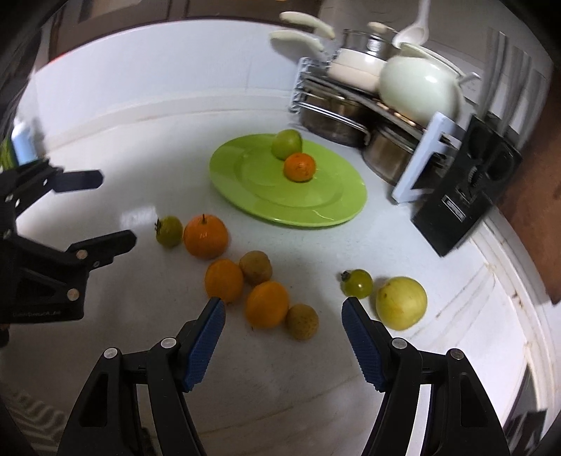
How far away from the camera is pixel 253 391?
129mm

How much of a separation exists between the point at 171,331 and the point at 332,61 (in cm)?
54.6

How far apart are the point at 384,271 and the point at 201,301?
194 mm

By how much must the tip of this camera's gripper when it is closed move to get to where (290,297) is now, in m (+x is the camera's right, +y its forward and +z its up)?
(0.005, 0.057, -0.013)

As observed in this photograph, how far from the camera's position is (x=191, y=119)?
40.0cm

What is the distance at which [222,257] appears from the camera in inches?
7.81

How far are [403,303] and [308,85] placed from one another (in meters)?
0.455

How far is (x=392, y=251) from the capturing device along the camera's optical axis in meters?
0.251

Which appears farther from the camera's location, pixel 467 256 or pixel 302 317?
pixel 467 256

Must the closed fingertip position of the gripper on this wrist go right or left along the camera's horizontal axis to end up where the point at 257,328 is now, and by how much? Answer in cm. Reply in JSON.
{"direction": "left", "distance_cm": 2.2}

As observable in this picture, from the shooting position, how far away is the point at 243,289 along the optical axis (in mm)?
181

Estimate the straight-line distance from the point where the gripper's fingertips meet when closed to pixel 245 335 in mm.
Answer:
56

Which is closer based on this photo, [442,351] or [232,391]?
[232,391]

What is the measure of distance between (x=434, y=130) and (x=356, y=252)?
19.8cm

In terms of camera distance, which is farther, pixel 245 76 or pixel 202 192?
pixel 245 76

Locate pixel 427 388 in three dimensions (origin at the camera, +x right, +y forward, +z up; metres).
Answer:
(0.143, 0.141, -0.146)

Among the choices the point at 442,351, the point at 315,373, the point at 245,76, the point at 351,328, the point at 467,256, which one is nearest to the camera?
the point at 351,328

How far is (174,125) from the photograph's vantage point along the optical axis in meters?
0.372

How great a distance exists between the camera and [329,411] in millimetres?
126

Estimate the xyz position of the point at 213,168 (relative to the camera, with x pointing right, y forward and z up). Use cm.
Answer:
(-8.9, 25.6, 9.3)

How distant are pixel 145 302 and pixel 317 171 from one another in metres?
0.290

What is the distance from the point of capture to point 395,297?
0.161m

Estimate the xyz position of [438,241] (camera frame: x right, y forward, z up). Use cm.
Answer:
(23.2, 26.4, 0.0)

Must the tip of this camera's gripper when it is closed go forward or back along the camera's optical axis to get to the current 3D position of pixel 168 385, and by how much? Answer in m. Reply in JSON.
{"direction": "back", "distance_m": 0.079}

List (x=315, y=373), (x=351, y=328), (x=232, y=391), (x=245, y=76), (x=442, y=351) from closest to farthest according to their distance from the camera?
(x=351, y=328), (x=232, y=391), (x=315, y=373), (x=442, y=351), (x=245, y=76)

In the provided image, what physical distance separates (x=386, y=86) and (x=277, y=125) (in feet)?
0.861

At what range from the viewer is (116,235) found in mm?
114
